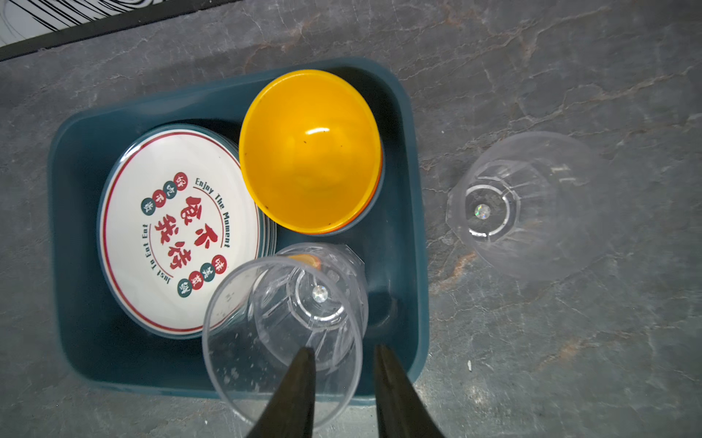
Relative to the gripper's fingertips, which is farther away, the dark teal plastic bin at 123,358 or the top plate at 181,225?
the dark teal plastic bin
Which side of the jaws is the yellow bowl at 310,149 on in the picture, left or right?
left
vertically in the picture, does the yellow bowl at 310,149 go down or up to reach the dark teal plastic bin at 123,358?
down
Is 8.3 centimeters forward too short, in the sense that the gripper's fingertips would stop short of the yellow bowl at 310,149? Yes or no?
yes
